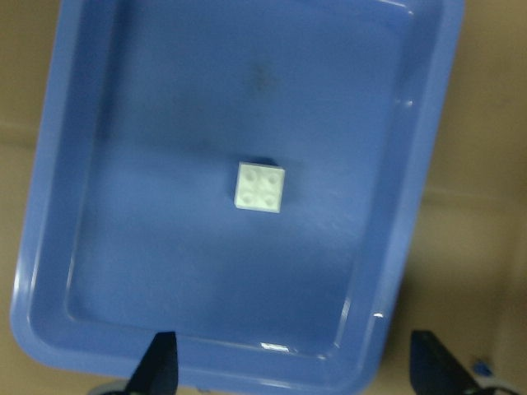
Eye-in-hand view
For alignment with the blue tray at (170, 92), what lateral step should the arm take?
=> In the left-right direction, the blue tray is displaced from the claw by 84 mm left.
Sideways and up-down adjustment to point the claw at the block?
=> To point right at the block, I need to shift 17 mm left and 57 mm up.
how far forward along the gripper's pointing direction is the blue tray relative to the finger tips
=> The forward offset of the blue tray from the gripper's fingertips along the gripper's axis is 138 mm.
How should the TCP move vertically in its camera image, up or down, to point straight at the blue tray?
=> From the wrist cam's viewpoint, getting the tool on the blue tray means going up.
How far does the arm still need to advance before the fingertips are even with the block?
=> The forward distance from the fingertips along the gripper's axis to the block is 122 mm.
